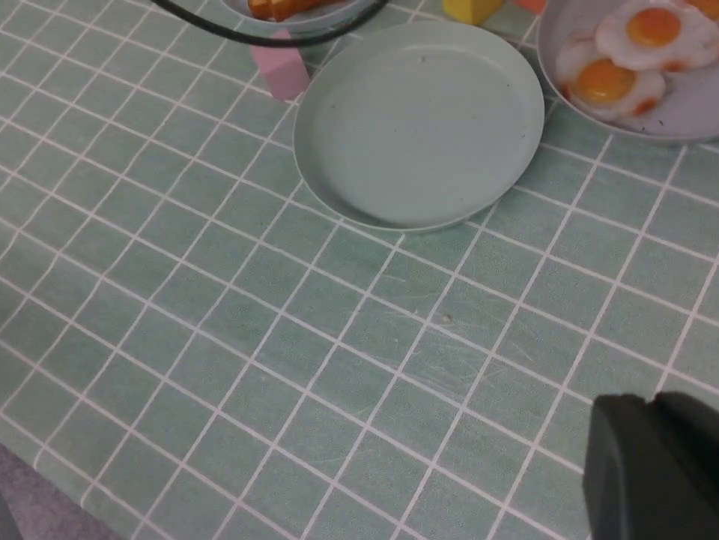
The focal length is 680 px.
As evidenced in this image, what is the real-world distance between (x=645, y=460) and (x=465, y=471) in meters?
0.345

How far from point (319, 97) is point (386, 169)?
0.091m

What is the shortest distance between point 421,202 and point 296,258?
104 mm

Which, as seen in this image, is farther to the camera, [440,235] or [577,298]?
[440,235]

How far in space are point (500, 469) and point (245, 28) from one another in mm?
463

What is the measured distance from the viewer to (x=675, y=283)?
0.440 meters

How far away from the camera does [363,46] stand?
0.586 m

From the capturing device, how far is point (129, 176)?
599mm

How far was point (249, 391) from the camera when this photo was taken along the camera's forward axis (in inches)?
18.84

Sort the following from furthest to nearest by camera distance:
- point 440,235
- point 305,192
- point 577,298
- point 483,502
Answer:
point 305,192
point 440,235
point 577,298
point 483,502

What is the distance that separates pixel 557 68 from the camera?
52.8cm

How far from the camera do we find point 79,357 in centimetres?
52.7

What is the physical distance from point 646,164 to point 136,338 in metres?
0.397

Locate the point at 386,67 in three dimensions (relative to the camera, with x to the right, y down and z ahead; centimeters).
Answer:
(2.3, -17.2, 58.2)

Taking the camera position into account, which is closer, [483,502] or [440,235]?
[483,502]

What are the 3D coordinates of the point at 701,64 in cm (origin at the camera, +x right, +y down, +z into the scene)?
(25.2, -15.1, 50.2)

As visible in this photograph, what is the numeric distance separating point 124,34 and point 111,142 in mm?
137

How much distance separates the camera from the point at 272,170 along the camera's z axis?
56.4cm

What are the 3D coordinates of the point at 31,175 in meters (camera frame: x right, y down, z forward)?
(-0.298, -0.086, 0.629)

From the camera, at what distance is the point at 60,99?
668 mm

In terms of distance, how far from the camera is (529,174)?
0.503 metres

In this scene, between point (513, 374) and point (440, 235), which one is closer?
point (513, 374)

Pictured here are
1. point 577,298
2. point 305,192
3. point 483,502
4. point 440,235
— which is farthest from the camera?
point 305,192
